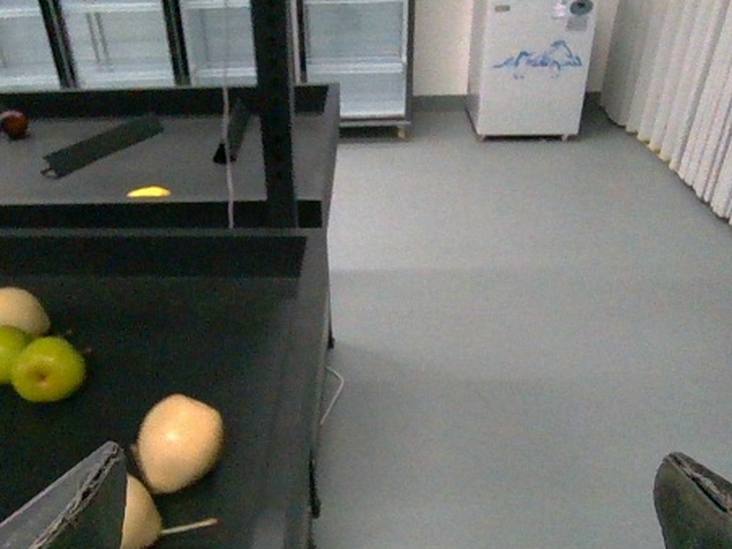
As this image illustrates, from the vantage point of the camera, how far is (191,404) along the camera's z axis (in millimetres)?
631

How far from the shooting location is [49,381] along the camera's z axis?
0.691m

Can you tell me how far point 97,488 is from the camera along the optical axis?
0.084 m

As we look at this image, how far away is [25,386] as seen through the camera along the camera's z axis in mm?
692

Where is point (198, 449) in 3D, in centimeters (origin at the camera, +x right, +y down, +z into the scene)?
(-15.9, 16.6, 59.4)

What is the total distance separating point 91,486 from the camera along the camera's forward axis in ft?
0.270

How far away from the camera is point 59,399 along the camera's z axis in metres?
0.708

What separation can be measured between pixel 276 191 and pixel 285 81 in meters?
0.153

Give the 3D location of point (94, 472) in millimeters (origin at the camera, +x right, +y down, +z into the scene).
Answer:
(-37, 27, 85)

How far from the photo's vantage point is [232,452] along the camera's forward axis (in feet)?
2.106

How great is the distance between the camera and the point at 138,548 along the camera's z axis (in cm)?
52.4

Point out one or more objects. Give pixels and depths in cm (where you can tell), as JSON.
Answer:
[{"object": "small yellow fruit", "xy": [146, 190]}, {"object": "pale stemmed fruit", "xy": [180, 441], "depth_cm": 59.0}, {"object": "grey floor", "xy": [517, 336]}]
